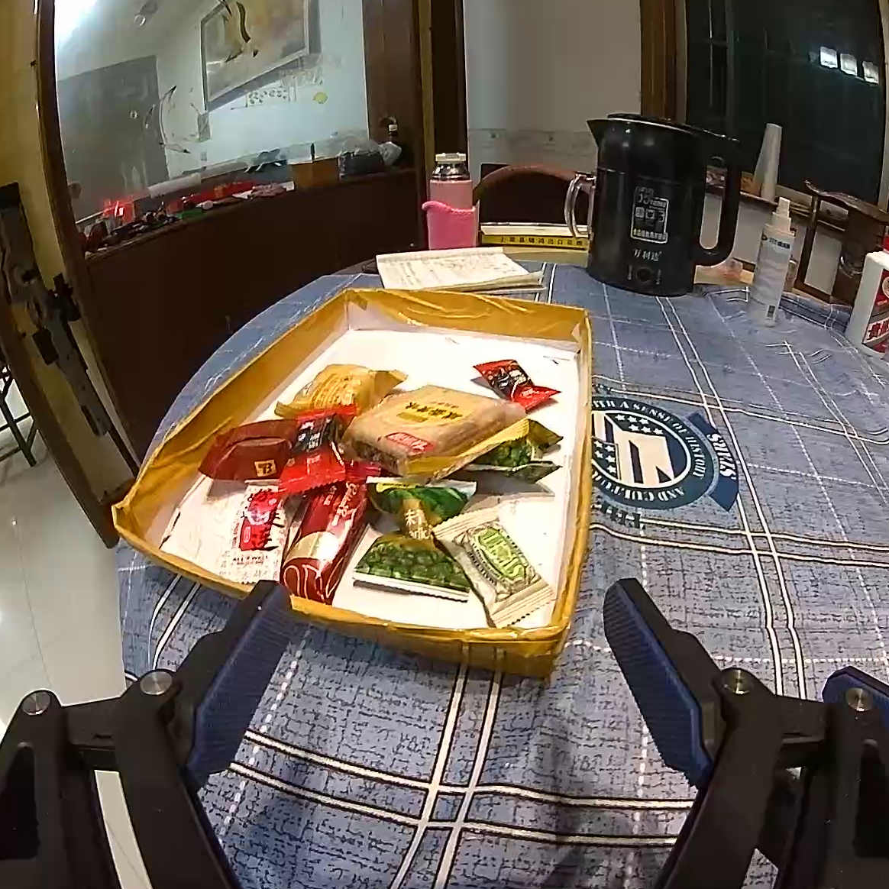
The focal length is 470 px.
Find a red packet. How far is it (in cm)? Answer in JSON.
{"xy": [509, 383], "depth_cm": 33.8}
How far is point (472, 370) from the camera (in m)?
0.375
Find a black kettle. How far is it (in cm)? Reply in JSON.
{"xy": [645, 189], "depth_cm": 47.6}
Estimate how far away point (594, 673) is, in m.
0.179
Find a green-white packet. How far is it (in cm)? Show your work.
Location: (476, 538)
Edges: (463, 514), (527, 615)
Span in pixels = sqrt((527 - 463)**2 + (615 - 514)**2) = 120 px
Real span ~ 5.5 cm
Depth = focal length * real span / span in pixels = 470 * 5.5 / 120 = 21.5 cm
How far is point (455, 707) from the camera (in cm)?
17.0
